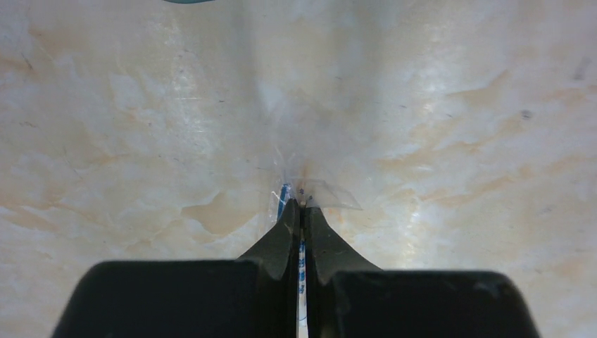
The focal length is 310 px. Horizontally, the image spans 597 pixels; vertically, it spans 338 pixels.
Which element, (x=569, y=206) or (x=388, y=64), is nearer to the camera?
(x=388, y=64)

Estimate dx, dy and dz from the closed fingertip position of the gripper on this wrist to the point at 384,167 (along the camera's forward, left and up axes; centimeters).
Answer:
(0.8, -4.2, 2.0)

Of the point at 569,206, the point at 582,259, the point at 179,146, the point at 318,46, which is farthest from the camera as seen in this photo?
the point at 582,259

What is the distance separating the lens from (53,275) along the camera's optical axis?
205mm

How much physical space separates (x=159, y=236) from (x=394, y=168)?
144 millimetres

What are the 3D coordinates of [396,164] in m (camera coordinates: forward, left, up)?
(0.157, -0.048, 0.002)

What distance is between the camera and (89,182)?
0.16m

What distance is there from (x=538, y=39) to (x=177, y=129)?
0.16 m

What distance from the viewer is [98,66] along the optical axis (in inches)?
5.10

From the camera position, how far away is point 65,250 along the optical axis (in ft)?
0.63

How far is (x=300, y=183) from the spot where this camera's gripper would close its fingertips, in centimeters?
1.8

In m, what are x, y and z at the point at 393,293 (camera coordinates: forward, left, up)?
(0.031, -0.009, -0.013)

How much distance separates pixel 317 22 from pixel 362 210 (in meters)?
0.10

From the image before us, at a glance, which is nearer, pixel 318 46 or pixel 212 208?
pixel 318 46

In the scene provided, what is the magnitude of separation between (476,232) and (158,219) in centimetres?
19.1

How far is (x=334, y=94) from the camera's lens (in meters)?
0.14

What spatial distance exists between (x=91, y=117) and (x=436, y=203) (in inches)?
7.20

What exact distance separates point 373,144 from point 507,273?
0.14 m

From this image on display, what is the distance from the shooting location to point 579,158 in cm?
15.5

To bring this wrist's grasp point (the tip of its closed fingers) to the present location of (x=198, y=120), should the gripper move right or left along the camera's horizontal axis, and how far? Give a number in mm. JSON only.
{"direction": "left", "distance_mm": 49}

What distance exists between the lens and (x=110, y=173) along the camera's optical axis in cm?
16.0

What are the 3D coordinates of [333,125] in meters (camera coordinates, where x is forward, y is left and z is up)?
(0.145, -0.014, 0.021)

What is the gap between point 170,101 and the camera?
0.454 feet

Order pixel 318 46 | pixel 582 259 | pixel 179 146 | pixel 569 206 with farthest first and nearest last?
pixel 582 259 > pixel 569 206 > pixel 179 146 > pixel 318 46

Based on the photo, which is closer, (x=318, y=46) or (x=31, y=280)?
(x=318, y=46)

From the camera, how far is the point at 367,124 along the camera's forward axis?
0.14 m

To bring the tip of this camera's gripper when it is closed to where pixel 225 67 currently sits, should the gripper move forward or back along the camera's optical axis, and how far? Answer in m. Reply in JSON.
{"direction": "back", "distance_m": 0.019}
